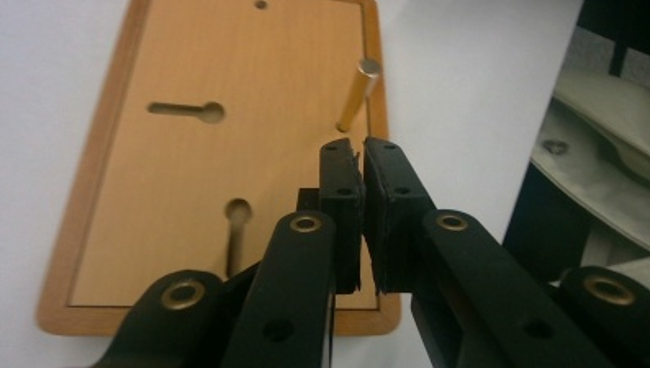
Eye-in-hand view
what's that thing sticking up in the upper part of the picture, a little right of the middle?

it's a thin brass-coloured metal peg.

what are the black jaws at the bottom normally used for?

gripping and picking things up

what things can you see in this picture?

there's a wooden board with keyhole-shaped slots, a brass-coloured peg, a black gripper, a white surface and some pale curved thing off to the right.

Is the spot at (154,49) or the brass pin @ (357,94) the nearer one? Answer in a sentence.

Of the spot at (154,49) and the brass pin @ (357,94), the shallower in depth is the brass pin @ (357,94).

